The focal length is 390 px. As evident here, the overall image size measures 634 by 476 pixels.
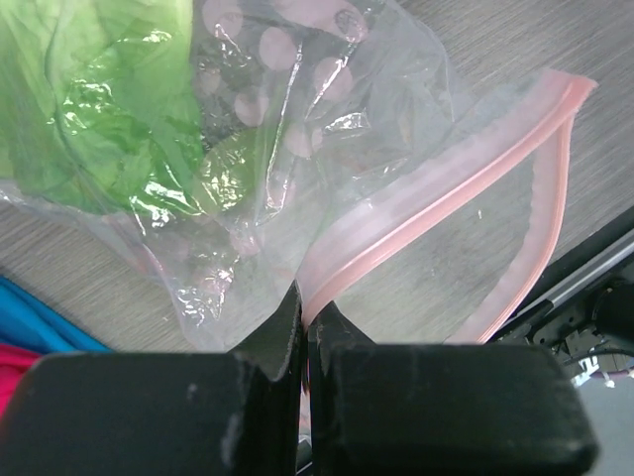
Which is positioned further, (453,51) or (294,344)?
(453,51)

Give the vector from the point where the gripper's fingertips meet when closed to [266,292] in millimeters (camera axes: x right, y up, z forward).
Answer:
(-39, -25, 172)

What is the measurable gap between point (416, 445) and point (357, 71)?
305mm

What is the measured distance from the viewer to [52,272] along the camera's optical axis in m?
0.267

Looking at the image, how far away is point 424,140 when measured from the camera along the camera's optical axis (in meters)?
0.324

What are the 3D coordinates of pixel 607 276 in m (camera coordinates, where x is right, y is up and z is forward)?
(0.314, -0.039, 0.417)

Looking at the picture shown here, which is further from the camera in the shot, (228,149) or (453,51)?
(453,51)

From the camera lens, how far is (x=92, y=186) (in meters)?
0.246

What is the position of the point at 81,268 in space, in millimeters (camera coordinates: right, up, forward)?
(-167, -20, 272)

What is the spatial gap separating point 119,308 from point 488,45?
14.12 inches

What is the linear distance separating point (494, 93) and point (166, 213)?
283 mm

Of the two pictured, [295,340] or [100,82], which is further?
[100,82]

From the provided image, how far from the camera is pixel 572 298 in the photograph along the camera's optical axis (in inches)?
16.24

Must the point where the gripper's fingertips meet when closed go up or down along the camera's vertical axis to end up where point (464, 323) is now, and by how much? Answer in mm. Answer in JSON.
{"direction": "down", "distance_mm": 62}

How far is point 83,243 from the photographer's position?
268 mm

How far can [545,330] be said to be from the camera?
0.407m

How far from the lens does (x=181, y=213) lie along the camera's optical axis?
274 millimetres

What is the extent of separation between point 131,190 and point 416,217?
0.209m

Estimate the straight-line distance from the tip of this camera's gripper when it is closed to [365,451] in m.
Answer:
0.116

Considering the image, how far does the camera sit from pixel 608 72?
0.359m

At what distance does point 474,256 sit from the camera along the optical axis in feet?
1.202

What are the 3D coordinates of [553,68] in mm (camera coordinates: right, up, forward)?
(209, 152, 341)

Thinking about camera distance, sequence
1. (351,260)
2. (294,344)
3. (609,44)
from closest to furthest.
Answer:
(294,344)
(351,260)
(609,44)

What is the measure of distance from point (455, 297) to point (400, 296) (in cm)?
5.9

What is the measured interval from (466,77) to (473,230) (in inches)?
5.23

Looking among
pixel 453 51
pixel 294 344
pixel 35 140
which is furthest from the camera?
pixel 453 51

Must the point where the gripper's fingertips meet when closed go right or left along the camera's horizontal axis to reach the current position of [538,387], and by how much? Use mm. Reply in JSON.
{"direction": "right", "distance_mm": 22}
